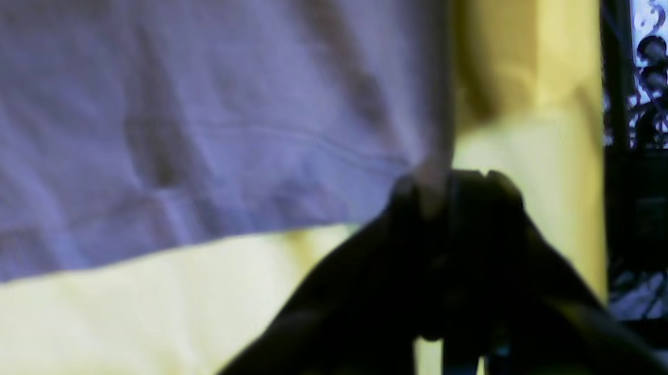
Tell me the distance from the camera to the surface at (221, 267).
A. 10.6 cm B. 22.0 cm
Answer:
B. 22.0 cm
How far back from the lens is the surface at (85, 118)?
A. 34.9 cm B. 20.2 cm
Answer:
B. 20.2 cm
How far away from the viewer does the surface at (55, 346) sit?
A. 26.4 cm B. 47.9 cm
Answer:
A. 26.4 cm
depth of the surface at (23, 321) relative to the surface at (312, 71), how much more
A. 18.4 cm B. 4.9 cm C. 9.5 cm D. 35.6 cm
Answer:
C. 9.5 cm
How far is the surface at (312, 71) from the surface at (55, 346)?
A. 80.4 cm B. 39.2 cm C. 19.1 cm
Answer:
C. 19.1 cm
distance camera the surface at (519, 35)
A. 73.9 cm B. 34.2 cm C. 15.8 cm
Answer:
C. 15.8 cm
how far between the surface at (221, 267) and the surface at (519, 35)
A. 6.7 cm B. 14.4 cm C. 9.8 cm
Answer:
B. 14.4 cm
